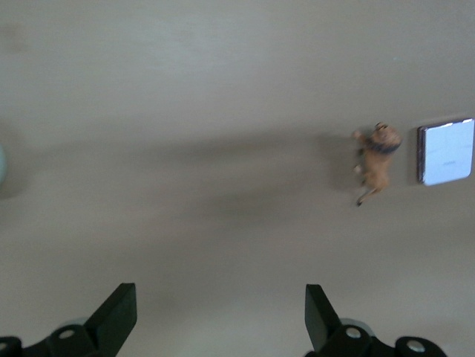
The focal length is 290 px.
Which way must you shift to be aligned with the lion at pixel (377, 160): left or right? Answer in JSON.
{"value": "right"}
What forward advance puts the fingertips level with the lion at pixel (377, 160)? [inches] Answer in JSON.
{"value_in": 8.4}
